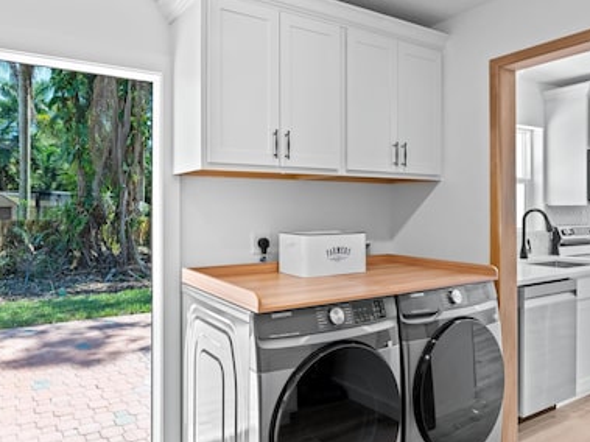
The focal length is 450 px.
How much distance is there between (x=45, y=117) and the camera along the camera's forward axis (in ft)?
6.74

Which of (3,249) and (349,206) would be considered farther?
(349,206)

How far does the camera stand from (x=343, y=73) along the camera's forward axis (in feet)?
7.69

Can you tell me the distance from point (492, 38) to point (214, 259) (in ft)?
6.28

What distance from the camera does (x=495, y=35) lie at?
2.54 meters

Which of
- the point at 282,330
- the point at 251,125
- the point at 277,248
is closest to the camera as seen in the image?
the point at 282,330

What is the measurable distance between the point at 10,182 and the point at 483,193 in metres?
2.42

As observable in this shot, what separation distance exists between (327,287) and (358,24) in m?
1.38

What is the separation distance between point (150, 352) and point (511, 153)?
2.22m

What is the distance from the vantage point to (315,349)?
175cm

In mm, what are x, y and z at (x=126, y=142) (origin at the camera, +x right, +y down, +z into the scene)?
(-886, -412, 2287)

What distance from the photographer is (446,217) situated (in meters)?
2.79

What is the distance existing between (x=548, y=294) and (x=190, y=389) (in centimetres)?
231

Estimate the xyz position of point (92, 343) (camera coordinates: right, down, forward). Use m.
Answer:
(-1.07, 0.64, 2.31)

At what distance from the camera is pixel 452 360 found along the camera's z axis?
218cm

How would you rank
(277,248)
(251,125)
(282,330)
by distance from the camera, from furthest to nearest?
(277,248) → (251,125) → (282,330)

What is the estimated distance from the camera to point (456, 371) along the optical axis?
7.22 ft

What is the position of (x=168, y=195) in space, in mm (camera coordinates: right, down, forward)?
(-629, -127, 2183)

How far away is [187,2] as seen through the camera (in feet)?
6.50

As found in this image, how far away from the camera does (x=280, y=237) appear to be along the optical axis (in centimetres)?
244

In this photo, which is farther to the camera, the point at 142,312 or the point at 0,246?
the point at 142,312

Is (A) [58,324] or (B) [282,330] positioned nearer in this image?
(B) [282,330]

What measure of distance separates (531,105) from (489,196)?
1.99 m
